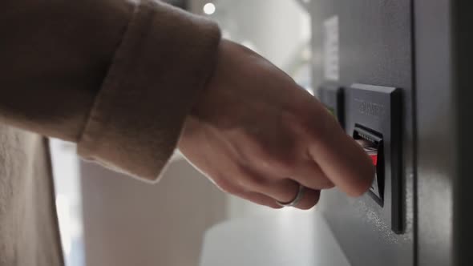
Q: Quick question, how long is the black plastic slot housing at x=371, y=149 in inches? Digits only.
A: 2.4
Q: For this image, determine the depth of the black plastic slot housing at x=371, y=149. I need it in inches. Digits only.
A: 22.0
